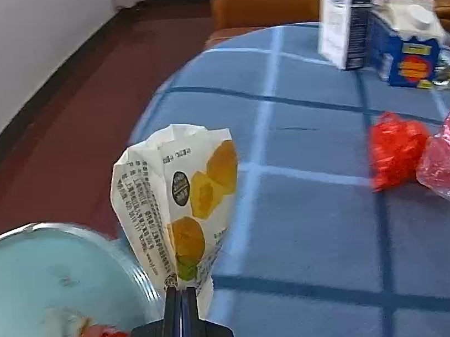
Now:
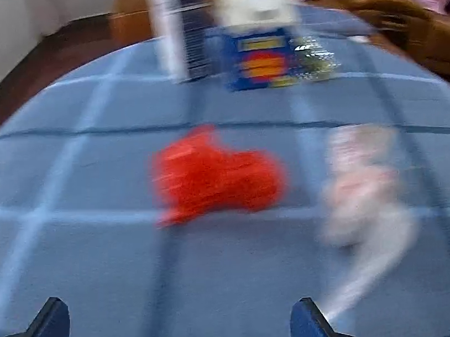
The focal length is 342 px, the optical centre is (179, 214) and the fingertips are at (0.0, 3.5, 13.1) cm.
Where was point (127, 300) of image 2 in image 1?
[358, 250]
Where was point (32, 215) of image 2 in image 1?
[247, 167]
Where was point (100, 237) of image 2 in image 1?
[321, 194]
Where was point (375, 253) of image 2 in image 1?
out of view
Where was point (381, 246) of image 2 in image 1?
out of view
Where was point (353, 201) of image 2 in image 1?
out of view
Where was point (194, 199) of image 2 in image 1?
[397, 171]
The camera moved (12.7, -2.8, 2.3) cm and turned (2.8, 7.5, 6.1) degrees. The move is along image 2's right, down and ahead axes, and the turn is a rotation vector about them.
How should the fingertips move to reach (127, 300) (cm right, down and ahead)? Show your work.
Match in image 1: (358, 250)
Lens distortion: too large to triangulate
Depth by eye ≈ 19.6 cm
Right of the camera ≈ -3.1 cm
Down from the camera ≈ 5.1 cm
Offset = (right, down, depth) − fingertips = (-3.1, 5.1, 19.6) − (0.0, 3.5, 13.1) = (-3.1, 1.6, 6.5) cm
Between the fingers? no
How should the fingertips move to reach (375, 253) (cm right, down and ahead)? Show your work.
Match in image 1: out of view, so can't triangulate
Depth by eye ≈ 18.3 cm
Right of the camera ≈ 11.9 cm
Down from the camera ≈ 2.4 cm
Offset = (right, down, depth) − fingertips = (11.9, 2.4, 18.3) − (0.0, 3.5, 13.1) = (11.9, -1.1, 5.2) cm
Between the fingers? no
